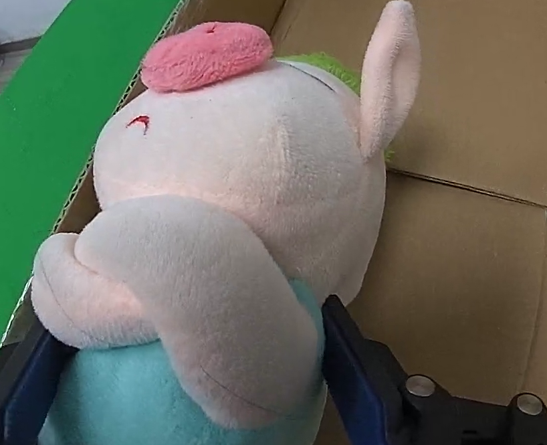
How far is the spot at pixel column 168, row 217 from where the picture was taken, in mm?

79

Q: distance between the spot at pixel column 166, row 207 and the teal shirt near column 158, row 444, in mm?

50

